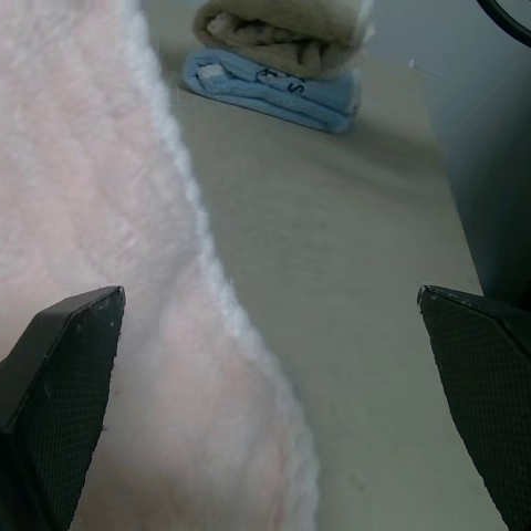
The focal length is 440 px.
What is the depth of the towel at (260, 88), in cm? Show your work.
Real size ~ 15.8 cm
Edge pixels: (183, 77), (358, 103)
Apparent size = sqrt((358 - 183)**2 + (103 - 77)**2) = 177 px
Depth = focal length * real size / apparent size = 440 * 15.8 / 177 = 39.3 cm
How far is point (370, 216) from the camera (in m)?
0.290
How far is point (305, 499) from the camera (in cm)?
13.8
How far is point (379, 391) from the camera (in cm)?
18.0
